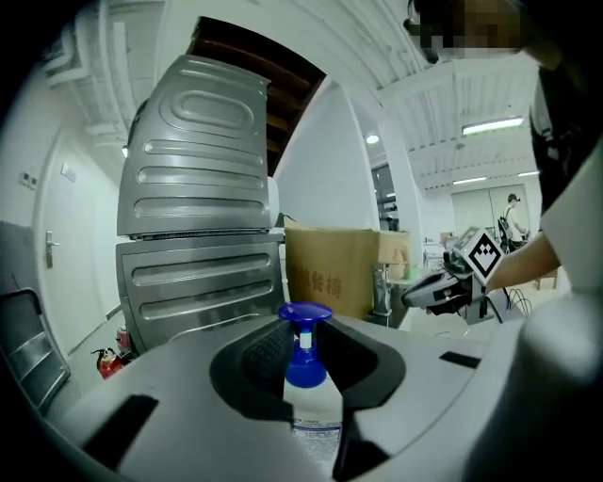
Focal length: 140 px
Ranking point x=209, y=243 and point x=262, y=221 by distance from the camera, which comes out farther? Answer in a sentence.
Of point x=209, y=243 and point x=262, y=221, the one with the larger depth is point x=262, y=221.
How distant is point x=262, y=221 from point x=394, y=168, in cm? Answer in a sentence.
Taking depth into account, point x=394, y=168 and point x=262, y=221 are 182.9 cm apart.
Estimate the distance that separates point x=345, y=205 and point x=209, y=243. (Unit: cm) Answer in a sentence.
The actual distance between point x=345, y=205 and point x=209, y=243 is close to 105.7 cm.
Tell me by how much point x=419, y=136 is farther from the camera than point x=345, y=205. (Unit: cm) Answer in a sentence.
The depth of point x=419, y=136 exceeds that of point x=345, y=205 by 61.8 cm.
